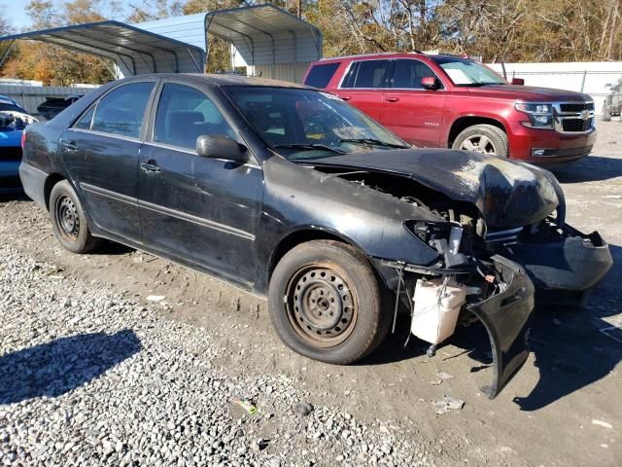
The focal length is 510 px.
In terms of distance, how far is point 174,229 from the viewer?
3.86 m

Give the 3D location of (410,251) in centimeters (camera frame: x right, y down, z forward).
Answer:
(54, 10, 276)

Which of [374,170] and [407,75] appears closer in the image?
[374,170]

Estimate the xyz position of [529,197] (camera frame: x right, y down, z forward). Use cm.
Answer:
(140, -23, 326)

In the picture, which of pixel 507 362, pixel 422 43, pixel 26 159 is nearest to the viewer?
pixel 507 362

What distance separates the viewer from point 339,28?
1208 inches

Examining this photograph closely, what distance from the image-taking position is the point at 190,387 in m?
2.89

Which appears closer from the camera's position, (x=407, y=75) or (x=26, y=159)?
(x=26, y=159)

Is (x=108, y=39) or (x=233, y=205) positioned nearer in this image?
(x=233, y=205)

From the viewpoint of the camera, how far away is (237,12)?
17.9 meters

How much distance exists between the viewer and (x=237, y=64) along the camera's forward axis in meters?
24.9

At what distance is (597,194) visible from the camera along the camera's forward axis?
7.74 metres

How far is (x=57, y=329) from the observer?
3.52 metres

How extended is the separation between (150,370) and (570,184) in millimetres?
7795

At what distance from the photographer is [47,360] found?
312cm

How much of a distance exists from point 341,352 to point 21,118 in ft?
24.9

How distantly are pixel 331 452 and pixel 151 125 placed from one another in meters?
2.83

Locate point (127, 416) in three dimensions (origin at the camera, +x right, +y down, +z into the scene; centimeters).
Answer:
(-94, 94, 262)

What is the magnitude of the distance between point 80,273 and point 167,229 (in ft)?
4.09

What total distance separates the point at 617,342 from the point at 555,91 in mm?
5928

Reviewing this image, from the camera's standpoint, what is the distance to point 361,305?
2.95 m

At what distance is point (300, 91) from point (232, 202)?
4.57 feet

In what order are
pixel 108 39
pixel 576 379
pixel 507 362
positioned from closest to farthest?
pixel 507 362, pixel 576 379, pixel 108 39
